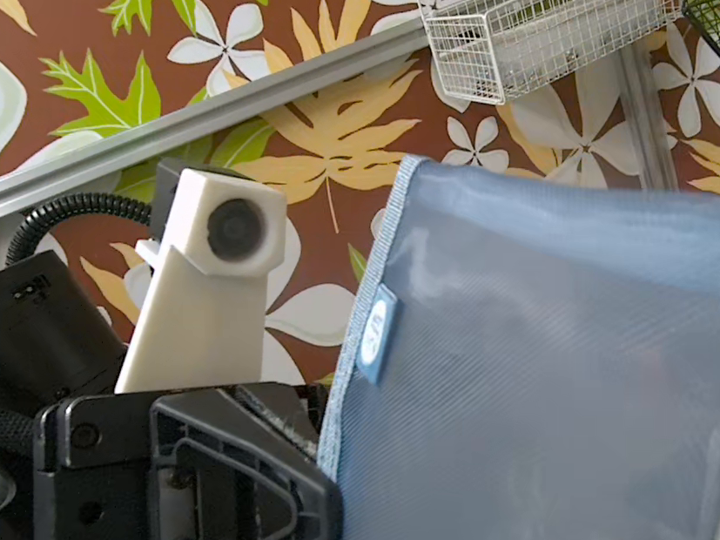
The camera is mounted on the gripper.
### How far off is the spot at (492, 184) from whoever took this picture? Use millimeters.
125 millimeters from the camera.

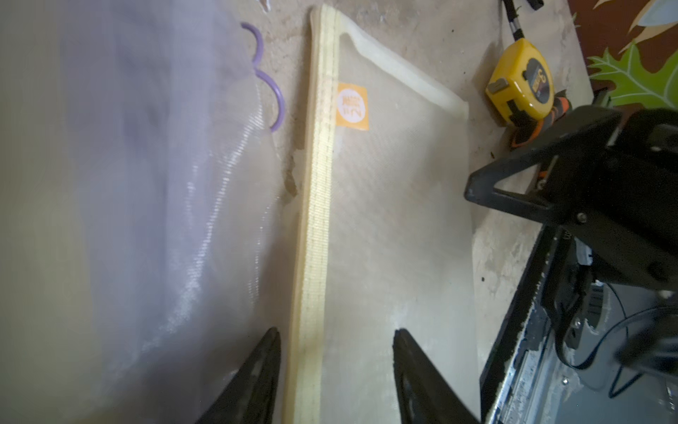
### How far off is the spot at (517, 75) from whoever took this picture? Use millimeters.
175 millimeters from the camera.

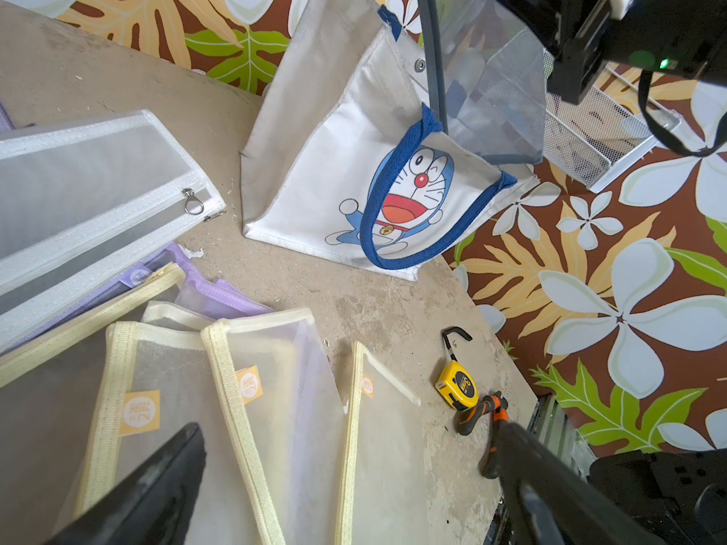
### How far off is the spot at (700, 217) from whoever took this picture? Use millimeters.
498 millimeters from the camera.

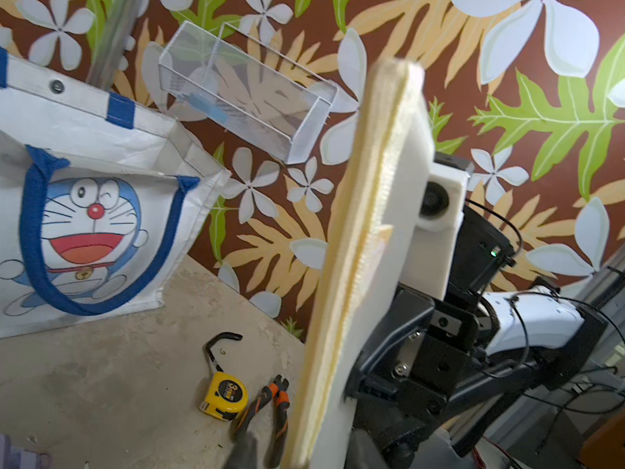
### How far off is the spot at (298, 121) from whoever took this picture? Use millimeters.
692 millimeters from the camera.

